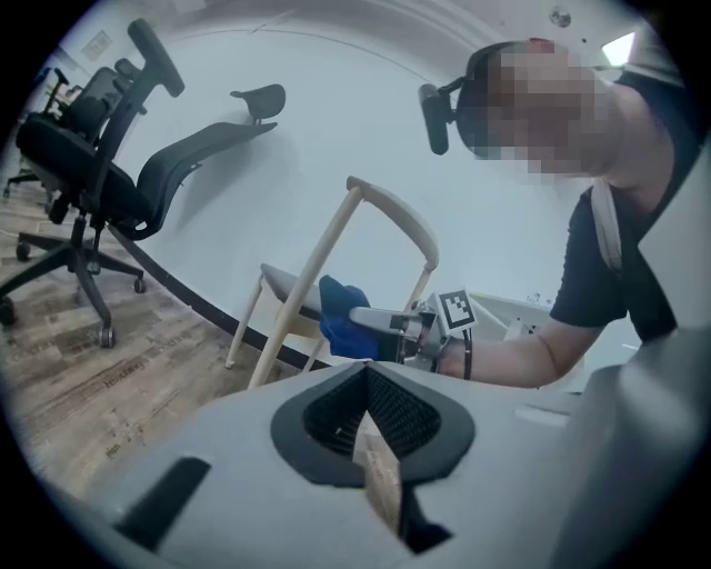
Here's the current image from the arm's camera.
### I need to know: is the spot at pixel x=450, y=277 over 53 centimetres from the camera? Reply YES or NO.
YES

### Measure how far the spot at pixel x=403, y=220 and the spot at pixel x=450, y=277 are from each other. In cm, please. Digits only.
72.4

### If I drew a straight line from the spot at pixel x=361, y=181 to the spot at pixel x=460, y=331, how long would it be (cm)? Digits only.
29.9

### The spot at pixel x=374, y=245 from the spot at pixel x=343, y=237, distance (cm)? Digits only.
15.3

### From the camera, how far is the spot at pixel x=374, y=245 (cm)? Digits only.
79.4

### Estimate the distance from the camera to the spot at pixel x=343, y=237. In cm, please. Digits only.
76.4

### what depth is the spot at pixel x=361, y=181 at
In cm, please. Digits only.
28.5

